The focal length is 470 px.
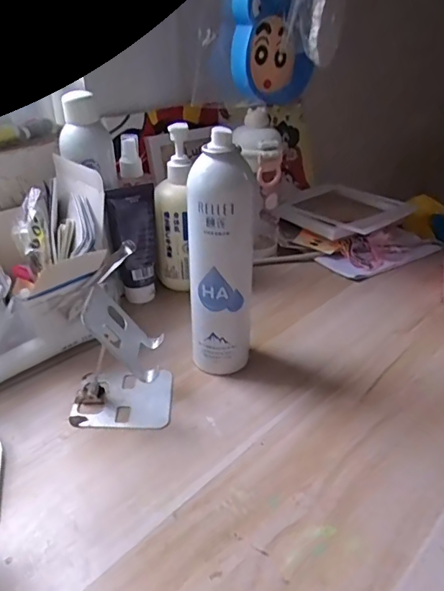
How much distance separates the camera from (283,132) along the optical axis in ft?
2.66

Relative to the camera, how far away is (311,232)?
2.294ft

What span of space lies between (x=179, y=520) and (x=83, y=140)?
15.37 inches

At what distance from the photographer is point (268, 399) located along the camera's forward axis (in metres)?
0.44

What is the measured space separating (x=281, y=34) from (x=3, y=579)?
0.59m

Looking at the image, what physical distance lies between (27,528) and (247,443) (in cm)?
18.0

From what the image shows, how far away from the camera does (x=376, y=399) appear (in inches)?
17.54

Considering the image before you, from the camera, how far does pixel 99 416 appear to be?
16.51 inches

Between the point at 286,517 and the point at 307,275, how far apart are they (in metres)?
0.38

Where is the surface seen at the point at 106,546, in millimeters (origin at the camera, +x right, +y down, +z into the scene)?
(-79, 173, 318)

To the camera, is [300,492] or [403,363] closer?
[300,492]

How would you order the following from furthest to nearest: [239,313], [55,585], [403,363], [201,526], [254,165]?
[254,165]
[403,363]
[239,313]
[201,526]
[55,585]

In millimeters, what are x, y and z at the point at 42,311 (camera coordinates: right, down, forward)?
(-181, 16, 469)

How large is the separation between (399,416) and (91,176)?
1.229 ft

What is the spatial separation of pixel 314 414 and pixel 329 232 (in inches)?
13.01

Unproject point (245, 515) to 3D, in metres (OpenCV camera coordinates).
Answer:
(0.017, 0.161, 0.342)

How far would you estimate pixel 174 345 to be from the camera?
0.53m

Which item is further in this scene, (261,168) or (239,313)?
(261,168)

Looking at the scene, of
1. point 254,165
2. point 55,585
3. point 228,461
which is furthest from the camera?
point 254,165

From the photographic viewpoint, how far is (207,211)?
387 mm

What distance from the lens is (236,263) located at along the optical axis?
415 mm

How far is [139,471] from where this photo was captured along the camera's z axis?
372 millimetres

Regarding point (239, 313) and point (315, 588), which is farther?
point (239, 313)
